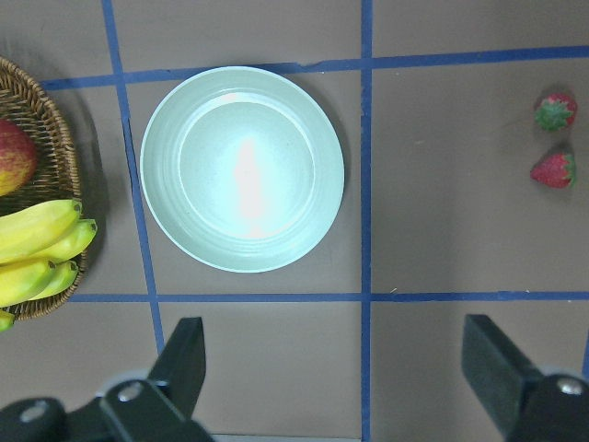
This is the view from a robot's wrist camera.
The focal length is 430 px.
To avoid the strawberry at (555, 115), the gripper should sidestep left.
Comparing the plate at (242, 163) with the basket at (25, 105), the object closer to the gripper's fingertips is the plate.
